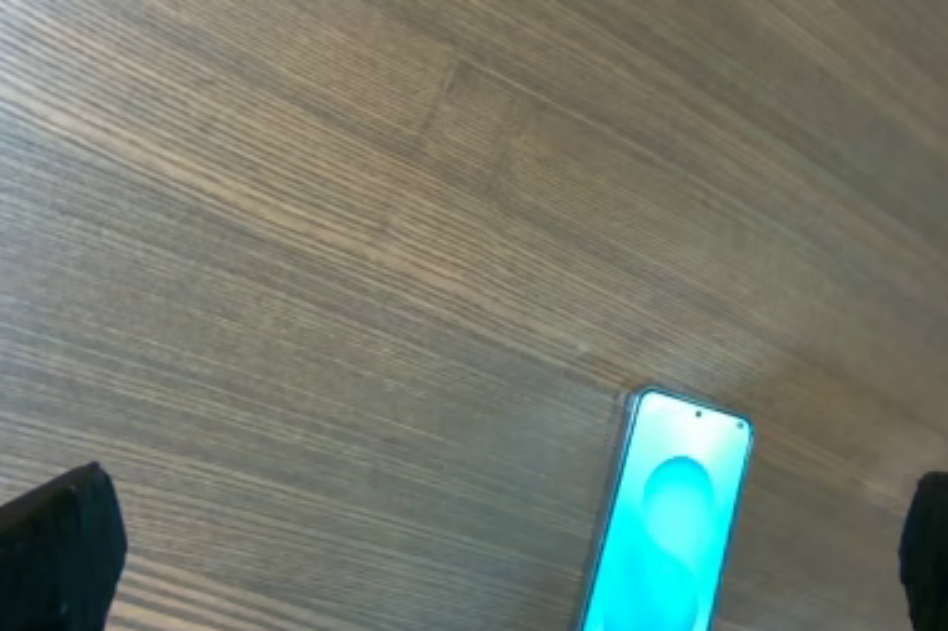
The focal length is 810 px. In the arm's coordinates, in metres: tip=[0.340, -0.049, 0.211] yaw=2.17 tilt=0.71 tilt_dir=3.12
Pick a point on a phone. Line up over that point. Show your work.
Phone: pixel (649, 602)
Spot straight below the gripper: (246, 372)
Gap right in the picture ≈ 0.175 m
Gap up in the picture ≈ -0.107 m
Picture right, in the arm's axes = (cos(yaw), sin(yaw)) = (cos(2.17), sin(2.17)) = (-0.564, 0.826)
Picture up, in the arm's axes = (-sin(yaw), cos(yaw)) = (-0.826, -0.564)
Move = gap right × picture right + gap up × picture up = 0.175 × (-0.564, 0.826) + (-0.107) × (-0.826, -0.564) = (-0.010, 0.205) m
Goal = tip + move = (0.340, -0.049) + (-0.010, 0.205) = (0.330, 0.156) m
Length of the move = √((-0.010)² + 0.205²) = 0.205 m
Lined up to begin with (within 0.02 m)? 0.205 ≥ 0.02, so no
